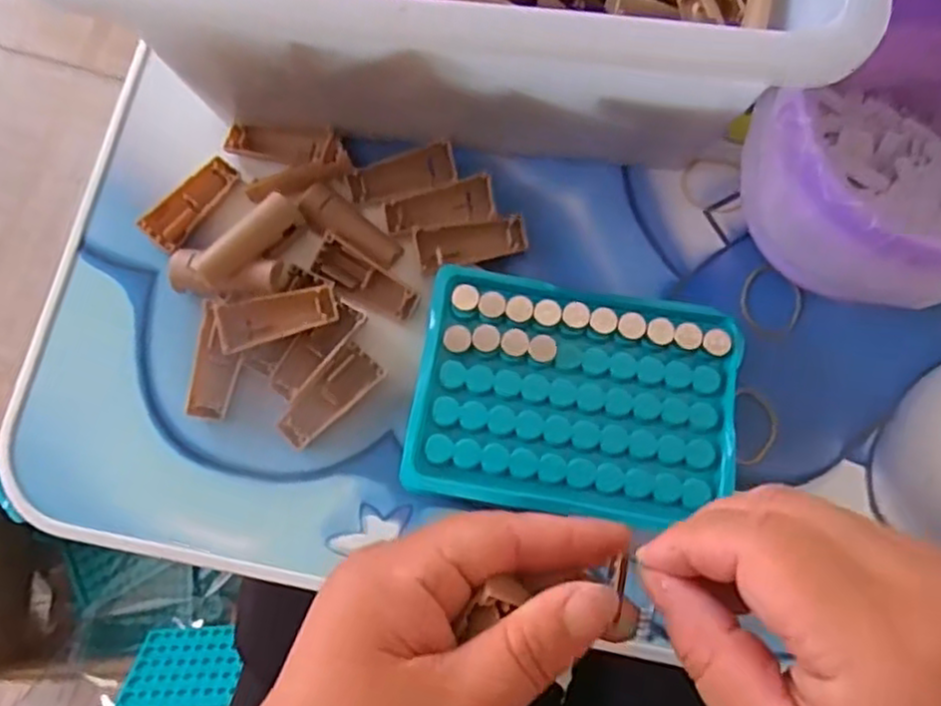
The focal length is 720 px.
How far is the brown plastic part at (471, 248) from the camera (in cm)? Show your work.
Opposite edges: (417, 253), (525, 228)
Physical span ≈ 5.0 cm
Apparent span = √((525 - 417)² + (253 - 228)²) = 111 px
Depth = focal length × physical span / apparent span = 720 × 5.0 / 111 = 32.4 cm
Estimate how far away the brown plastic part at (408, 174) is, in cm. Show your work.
Opposite edges: (349, 190), (454, 158)
Physical span ≈ 5.1 cm
Apparent span = √((454 - 349)² + (190 - 158)²) = 110 px
Depth = focal length × physical span / apparent span = 720 × 5.1 / 110 = 33.4 cm
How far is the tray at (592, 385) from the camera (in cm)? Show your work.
Opposite edges: (418, 374), (736, 429)
Physical span ≈ 13.5 cm
Apparent span = √((736 - 418)² + (429 - 374)²) = 323 px
Depth = focal length × physical span / apparent span = 720 × 13.5 / 323 = 30.1 cm
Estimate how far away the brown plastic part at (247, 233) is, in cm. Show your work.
Opposite edges: (199, 275), (295, 199)
Physical span ≈ 5.3 cm
Apparent span = √((295 - 199)² + (275 - 199)²) = 122 px
Depth = focal length × physical span / apparent span = 720 × 5.3 / 122 = 31.3 cm
